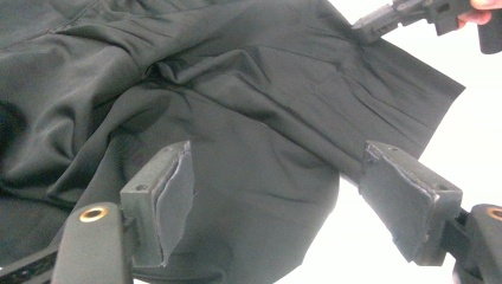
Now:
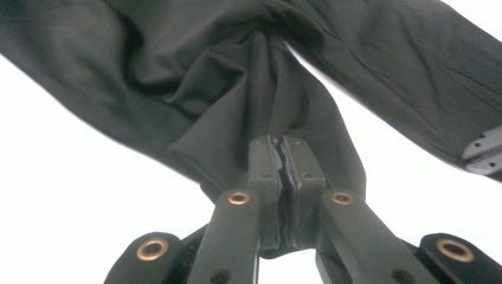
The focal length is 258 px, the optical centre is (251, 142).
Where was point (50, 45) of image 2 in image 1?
out of view
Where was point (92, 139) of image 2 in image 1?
out of view
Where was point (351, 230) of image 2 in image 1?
on the gripper
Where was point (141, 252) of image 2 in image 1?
on the gripper
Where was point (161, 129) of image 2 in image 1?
[37, 230]
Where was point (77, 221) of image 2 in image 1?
out of view
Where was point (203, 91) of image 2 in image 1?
[94, 172]
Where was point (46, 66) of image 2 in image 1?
out of view
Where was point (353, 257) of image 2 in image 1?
on the gripper
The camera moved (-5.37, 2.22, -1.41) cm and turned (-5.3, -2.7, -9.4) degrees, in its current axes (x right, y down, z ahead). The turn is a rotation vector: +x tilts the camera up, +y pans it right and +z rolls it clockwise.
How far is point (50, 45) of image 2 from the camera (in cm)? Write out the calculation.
Same point in image 1: out of view, so can't triangulate
Depth by eye ~ 16.0 cm
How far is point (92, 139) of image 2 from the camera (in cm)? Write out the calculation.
Same point in image 1: out of view, so can't triangulate
Depth by eye ~ 14.7 cm
